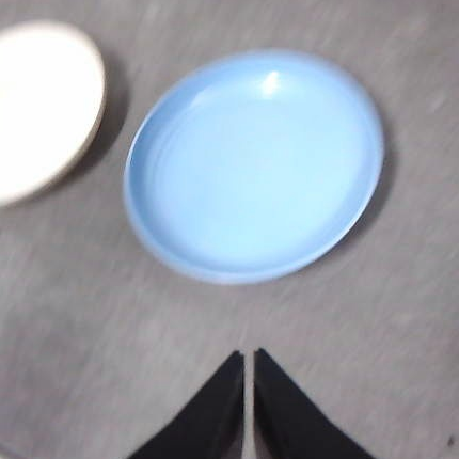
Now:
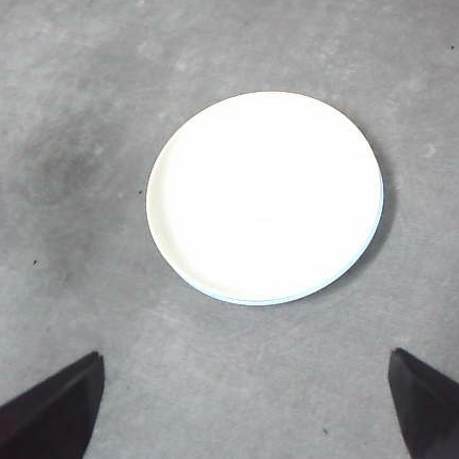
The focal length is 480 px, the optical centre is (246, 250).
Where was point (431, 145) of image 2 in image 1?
[440, 92]
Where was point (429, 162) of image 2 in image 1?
[437, 113]
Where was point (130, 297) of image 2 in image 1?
[103, 271]
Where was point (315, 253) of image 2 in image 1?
[305, 220]
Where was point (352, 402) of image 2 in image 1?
[345, 388]
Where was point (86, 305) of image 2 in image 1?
[56, 281]
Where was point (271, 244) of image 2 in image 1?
[257, 211]
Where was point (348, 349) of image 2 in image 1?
[341, 329]
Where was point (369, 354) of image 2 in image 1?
[365, 334]
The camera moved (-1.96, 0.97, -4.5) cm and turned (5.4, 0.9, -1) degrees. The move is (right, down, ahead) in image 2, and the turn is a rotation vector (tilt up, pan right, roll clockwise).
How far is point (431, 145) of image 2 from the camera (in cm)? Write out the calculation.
In image 1: (440, 92)
Lens distortion: small
Corrected for the turn = (440, 92) rotated by (-5.4, -0.9, 1) degrees = (429, 145)
Shift in x = 429 − 431 = -2 px, too small to triangulate
Estimated depth ≈ 43.6 cm
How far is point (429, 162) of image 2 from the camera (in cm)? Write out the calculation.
In image 1: (437, 113)
Lens distortion: small
Corrected for the turn = (437, 113) rotated by (-5.4, -0.9, 1) degrees = (426, 165)
Shift in x = 426 − 429 = -3 px, too small to triangulate
Estimated depth ≈ 42.9 cm
